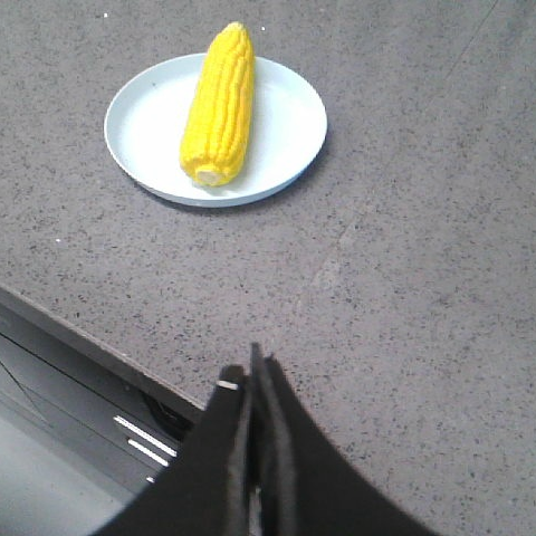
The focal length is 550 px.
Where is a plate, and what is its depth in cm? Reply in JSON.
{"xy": [146, 117], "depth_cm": 48.1}
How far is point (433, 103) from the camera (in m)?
0.50
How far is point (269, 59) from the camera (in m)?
0.54
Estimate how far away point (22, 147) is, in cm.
46.4
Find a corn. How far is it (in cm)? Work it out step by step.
Pixel: (216, 139)
Opposite edges: (194, 97), (250, 110)
Size in the image = √((250 - 194)² + (110 - 97)²) = 57 px
Actual size ≈ 4.5 cm
Depth = focal length · actual size / size in the image = 550 · 4.5 / 57 = 43.4 cm
